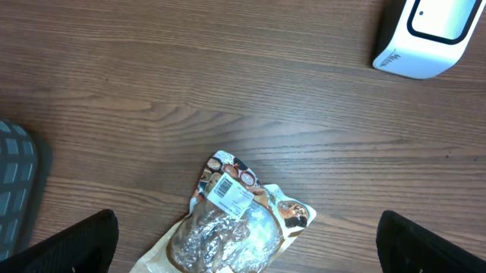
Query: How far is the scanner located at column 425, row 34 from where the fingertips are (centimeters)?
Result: 33.9 centimeters
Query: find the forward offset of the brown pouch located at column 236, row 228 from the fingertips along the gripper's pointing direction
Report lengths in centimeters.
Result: 15.4 centimeters
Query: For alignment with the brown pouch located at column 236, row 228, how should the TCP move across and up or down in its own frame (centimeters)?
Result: left 0.9 centimeters / down 16.4 centimeters
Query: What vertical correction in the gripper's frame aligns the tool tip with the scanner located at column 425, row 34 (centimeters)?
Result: up 5.4 centimeters
